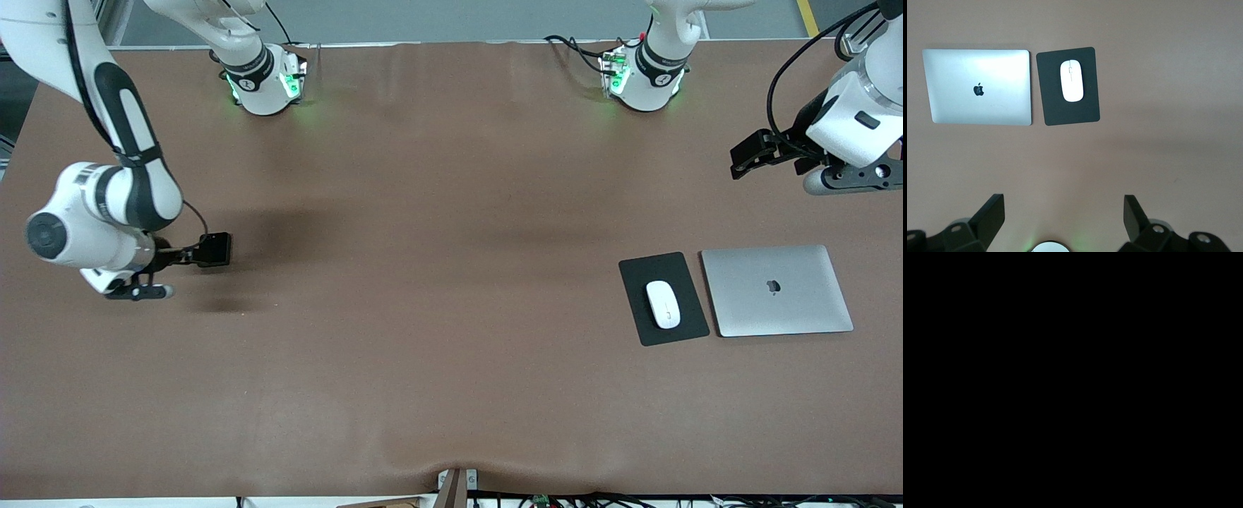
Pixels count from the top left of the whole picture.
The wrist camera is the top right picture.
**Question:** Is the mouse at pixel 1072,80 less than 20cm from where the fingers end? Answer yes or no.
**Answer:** No

